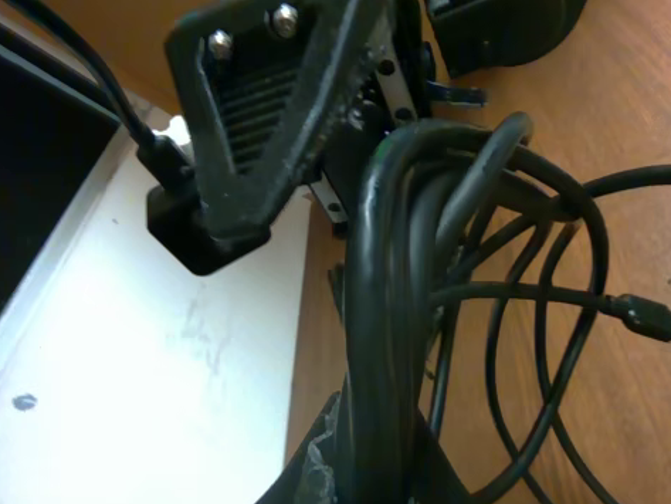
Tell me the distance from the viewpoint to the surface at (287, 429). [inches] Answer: Somewhere near 27.5 in.
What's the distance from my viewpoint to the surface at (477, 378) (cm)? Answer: That's 47.2 cm.
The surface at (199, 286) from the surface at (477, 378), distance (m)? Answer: approx 0.453 m
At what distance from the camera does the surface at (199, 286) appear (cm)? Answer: 73.7 cm from the camera.
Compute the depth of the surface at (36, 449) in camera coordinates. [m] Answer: Depth: 0.502 m.
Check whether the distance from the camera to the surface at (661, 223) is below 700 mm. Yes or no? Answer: yes
